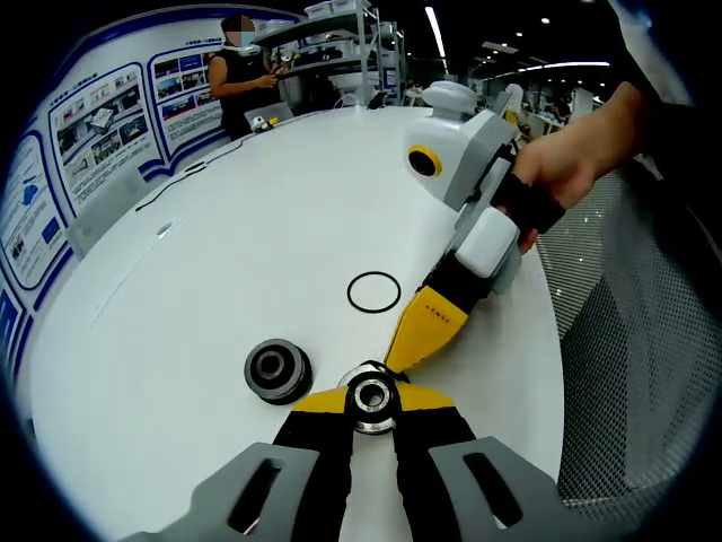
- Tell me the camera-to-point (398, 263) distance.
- 21.8 cm
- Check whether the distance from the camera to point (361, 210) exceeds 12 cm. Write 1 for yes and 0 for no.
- 1
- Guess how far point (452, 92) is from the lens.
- 11.0 cm
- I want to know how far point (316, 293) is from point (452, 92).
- 18.5 cm
